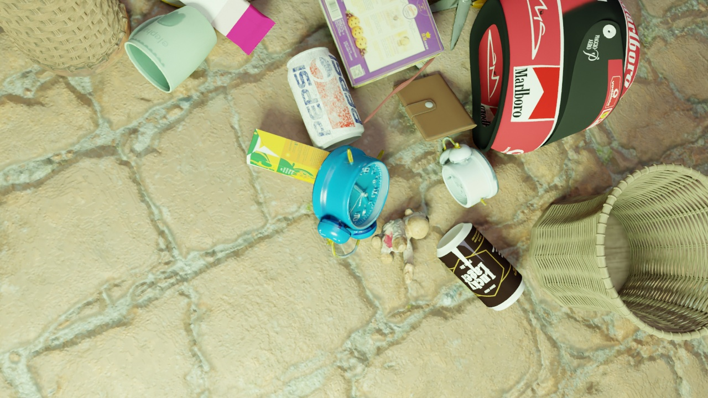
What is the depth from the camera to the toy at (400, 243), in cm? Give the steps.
Opposite edges: (427, 216), (405, 282)
Real size across the view ≈ 10.2 cm
Size in the image = √((427 - 405)² + (282 - 216)²) = 70 px
Focal length ≈ 510 px
Distance from the camera = focal length × real size / size in the image = 510 × 10.2 / 70 = 74.3 cm
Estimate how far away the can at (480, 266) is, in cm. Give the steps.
Opposite edges: (446, 232), (515, 301)
Real size across the view ≈ 14.7 cm
Size in the image = √((515 - 446)² + (301 - 232)²) = 98 px
Distance from the camera = focal length × real size / size in the image = 510 × 14.7 / 98 = 76.5 cm
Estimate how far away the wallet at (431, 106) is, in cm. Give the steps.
Opposite edges: (415, 79), (452, 134)
Real size across the view ≈ 10.3 cm
Size in the image = √((452 - 415)² + (134 - 79)²) = 66 px
Distance from the camera = focal length × real size / size in the image = 510 × 10.3 / 66 = 79.6 cm
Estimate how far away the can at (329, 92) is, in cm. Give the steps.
Opposite edges: (304, 50), (341, 145)
Real size across the view ≈ 14.8 cm
Size in the image = √((341 - 304)² + (145 - 50)²) = 102 px
Distance from the camera = focal length × real size / size in the image = 510 × 14.8 / 102 = 74.0 cm
